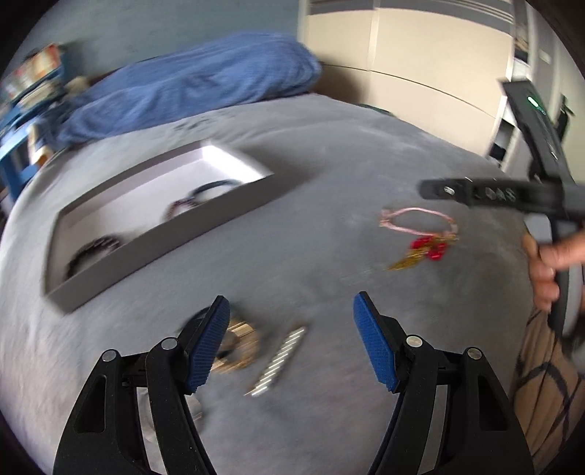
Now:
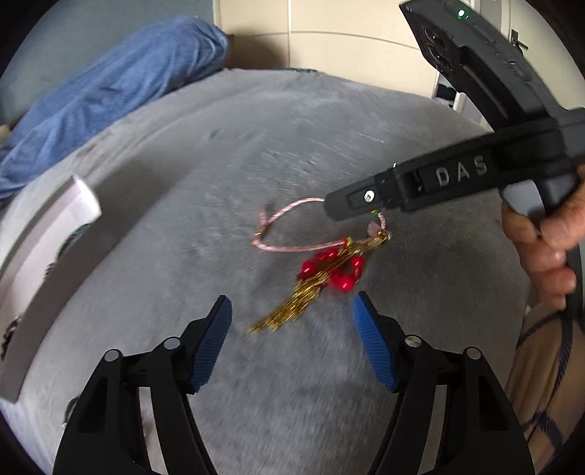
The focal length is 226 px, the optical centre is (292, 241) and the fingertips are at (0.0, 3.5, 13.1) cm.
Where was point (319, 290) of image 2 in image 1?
[423, 256]
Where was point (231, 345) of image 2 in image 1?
[375, 275]
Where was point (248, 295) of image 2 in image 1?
[383, 250]
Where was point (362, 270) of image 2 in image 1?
[443, 253]
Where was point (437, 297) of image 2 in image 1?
[477, 282]
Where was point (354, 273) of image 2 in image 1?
[441, 251]
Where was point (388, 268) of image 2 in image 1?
[455, 256]
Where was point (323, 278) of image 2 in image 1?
[426, 250]
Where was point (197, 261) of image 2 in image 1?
[346, 226]
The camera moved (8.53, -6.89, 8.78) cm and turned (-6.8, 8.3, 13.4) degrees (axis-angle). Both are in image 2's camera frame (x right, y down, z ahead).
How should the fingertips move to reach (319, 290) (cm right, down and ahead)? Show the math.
In image 1: (423, 256)
Lens distortion: large, but it has little effect on this depth
Without the rotation = (423, 256) rotated by (6.8, -8.3, -13.4) degrees = (380, 204)
Shift in y = 204 - 290 = -86 px
Pixels from centre = 204 - 241 = -37 px
Depth = (focal length × move down - pixels from centre × move ahead) / shift = (226 × (-6.89) - (-37) × 8.78) / (-86) = (-1557.14 - (-324.86)) / (-86) = -1232.28 / (-86) = 14.3 cm
Right of the camera = (x - centre x) × depth / focal length = (319 - 292) × 14.3 / 226 = 1.7 cm
Down from the camera = (y - centre y) × depth / focal length = (290 - 241) × 14.3 / 226 = 3.1 cm
From the fingertips = (right, down, depth) - fingertips = (1.7, 3.1, 14.3) - (0.0, 3.5, 13.1) = (1.7, -0.4, 1.2) cm
Would the fingertips close on that exact spot? maybe
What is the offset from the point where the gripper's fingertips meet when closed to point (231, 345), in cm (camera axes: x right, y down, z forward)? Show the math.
In image 1: (375, 275)
Lens distortion: too large to triangulate
Estimated depth ≈ 11.7 cm
Right of the camera ≈ -3.5 cm
Down from the camera ≈ 5.9 cm
From the fingertips = (right, down, depth) - fingertips = (-3.5, 5.9, 11.7) - (0.0, 3.5, 13.1) = (-3.5, 2.4, -1.4) cm
Would the fingertips close on that exact spot? no
